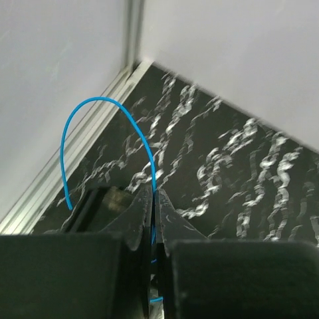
**depth from camera for the spot at pixel (201, 160)
[A] 258.3 centimeters [B] 117.5 centimeters [C] 24.3 centimeters [D] 53.5 centimeters**
D

**Where along the depth axis is the spot at pixel (313, 186), counting from the camera?
[A] 99.5 centimeters [B] 178.4 centimeters [C] 55.5 centimeters**
C

**Is the spot at pixel (300, 237) or is the spot at pixel (40, 116) the farther one from the camera?
[A] the spot at pixel (40, 116) [B] the spot at pixel (300, 237)**
B

**Quick check: how far is the spot at pixel (201, 160) from the spot at pixel (313, 186)?
[A] 43.3 centimeters [B] 74.3 centimeters [C] 14.7 centimeters [D] 25.3 centimeters**
D

**Estimate depth: the spot at pixel (224, 221).
[A] 200.8 centimeters [B] 49.3 centimeters [C] 99.5 centimeters [D] 24.4 centimeters**
B

